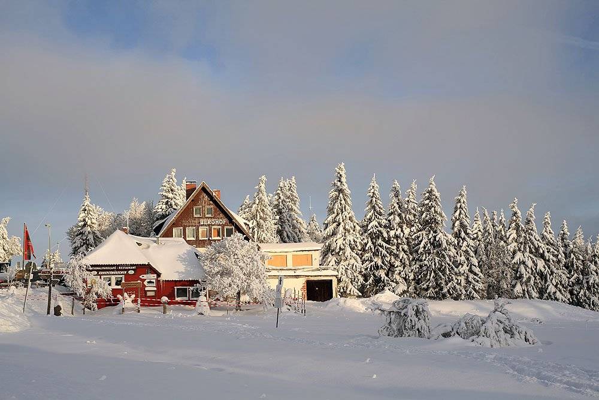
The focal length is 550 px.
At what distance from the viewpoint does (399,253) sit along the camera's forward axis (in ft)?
182

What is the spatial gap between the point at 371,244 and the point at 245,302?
55.0ft

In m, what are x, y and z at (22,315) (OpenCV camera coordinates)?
(-13.31, 5.55, 26.19)

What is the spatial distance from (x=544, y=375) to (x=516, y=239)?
157ft

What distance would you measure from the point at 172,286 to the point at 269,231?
74.4 ft

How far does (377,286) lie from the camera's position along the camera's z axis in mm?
55750

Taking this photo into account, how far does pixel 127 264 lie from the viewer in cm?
4400

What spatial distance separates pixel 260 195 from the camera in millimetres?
68188

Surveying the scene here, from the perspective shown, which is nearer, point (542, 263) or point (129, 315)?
point (129, 315)

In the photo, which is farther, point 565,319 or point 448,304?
point 448,304

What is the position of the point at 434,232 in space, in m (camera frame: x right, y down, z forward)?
(13.33, 3.19, 53.81)

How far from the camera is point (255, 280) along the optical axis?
4131cm

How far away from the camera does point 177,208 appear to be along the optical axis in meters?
72.6

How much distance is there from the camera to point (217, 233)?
5697cm

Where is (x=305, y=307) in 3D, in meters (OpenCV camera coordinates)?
(0.45, 8.56, 43.28)

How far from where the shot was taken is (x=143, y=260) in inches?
1752

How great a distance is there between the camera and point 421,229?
5538 centimetres

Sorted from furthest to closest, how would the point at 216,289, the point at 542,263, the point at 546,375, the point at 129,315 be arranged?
the point at 542,263 > the point at 216,289 > the point at 129,315 > the point at 546,375

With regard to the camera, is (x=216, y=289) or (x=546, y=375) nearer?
(x=546, y=375)

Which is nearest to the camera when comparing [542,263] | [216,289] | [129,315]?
[129,315]

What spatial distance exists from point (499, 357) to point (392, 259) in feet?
131

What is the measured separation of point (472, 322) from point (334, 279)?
3419 cm

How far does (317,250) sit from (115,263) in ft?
65.1
